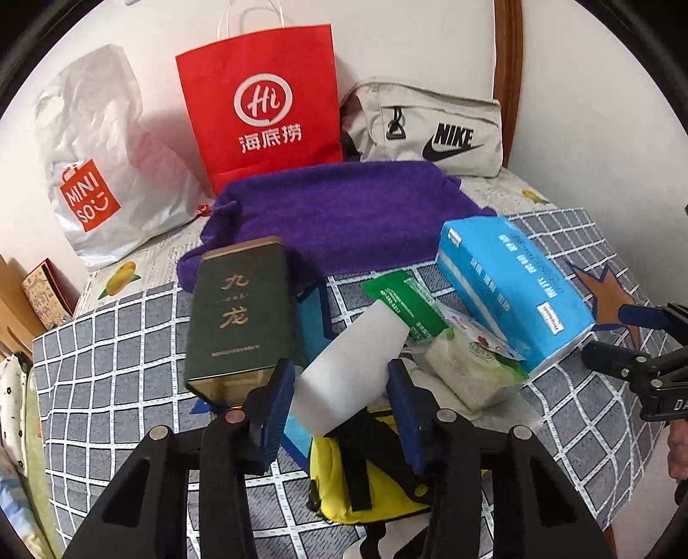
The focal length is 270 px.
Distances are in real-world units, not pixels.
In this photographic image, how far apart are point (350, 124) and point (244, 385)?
438 millimetres

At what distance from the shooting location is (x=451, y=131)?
366 mm

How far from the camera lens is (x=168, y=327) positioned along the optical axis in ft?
0.73

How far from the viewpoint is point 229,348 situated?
0.15 m

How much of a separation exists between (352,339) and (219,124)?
37.6 cm

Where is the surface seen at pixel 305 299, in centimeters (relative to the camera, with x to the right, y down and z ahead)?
(-3.3, 0.0, 24.7)

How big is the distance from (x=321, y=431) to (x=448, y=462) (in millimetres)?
82

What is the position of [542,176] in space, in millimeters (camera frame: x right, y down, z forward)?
(537, -326, 488)

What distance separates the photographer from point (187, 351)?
14.8 centimetres

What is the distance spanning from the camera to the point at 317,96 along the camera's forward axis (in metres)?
0.31

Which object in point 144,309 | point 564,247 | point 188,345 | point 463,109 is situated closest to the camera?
point 188,345

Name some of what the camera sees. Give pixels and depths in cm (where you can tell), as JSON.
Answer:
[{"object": "red paper bag", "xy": [262, 103], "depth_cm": 29.4}, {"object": "yellow pouch", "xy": [344, 495], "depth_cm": 11.1}, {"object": "dark green tin box", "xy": [241, 314], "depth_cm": 16.2}, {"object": "beige zip bag", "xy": [430, 125], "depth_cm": 35.8}, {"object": "white plastic shopping bag", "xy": [99, 164]}, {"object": "white foam block", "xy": [348, 370], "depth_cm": 11.2}]

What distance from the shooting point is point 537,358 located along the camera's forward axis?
144 mm

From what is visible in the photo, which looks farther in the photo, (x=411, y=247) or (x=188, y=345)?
(x=411, y=247)

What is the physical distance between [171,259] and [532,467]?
15.58 inches

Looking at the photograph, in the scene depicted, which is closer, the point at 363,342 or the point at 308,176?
the point at 363,342

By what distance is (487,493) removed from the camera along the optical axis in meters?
0.12

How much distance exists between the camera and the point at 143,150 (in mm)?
237
